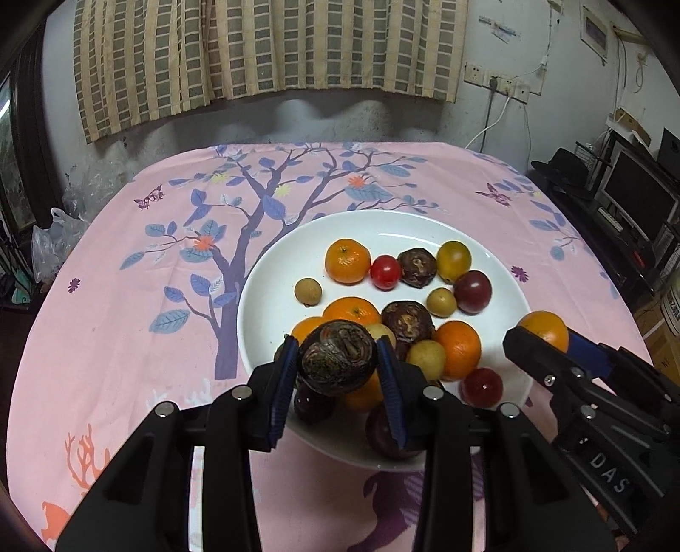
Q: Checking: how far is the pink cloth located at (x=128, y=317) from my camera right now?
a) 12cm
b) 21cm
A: b)
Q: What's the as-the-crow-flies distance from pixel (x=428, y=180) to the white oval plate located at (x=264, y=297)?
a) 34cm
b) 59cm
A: a)
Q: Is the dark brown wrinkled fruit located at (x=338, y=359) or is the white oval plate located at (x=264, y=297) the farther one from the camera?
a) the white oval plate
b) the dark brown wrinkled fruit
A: a)
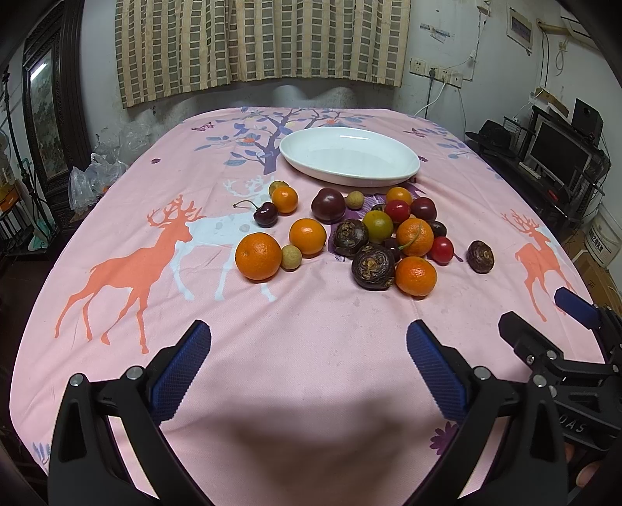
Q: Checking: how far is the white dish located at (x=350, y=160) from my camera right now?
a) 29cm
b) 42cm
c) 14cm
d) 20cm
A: b)
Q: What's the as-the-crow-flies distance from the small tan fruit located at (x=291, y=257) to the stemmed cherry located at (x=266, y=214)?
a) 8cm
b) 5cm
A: a)
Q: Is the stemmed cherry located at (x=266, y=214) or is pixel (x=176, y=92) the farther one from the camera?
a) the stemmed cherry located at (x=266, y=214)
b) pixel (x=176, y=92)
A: b)
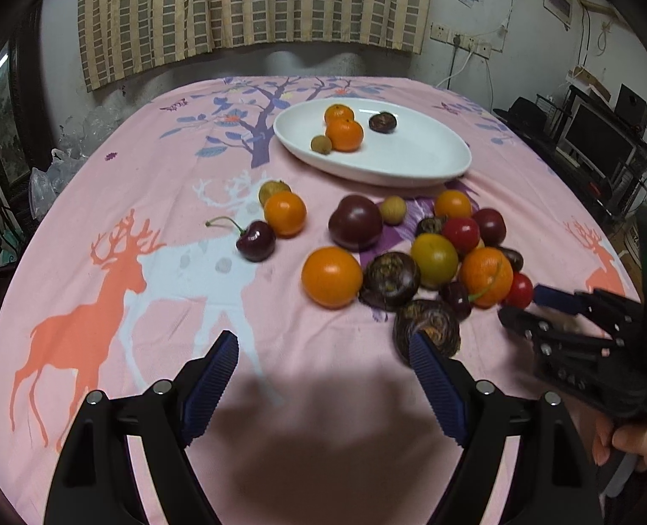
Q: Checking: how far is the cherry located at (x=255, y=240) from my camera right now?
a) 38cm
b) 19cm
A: b)
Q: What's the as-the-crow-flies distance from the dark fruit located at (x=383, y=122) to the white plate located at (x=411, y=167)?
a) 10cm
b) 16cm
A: a)
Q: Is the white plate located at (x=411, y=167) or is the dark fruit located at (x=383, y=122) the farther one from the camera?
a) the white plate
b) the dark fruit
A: b)
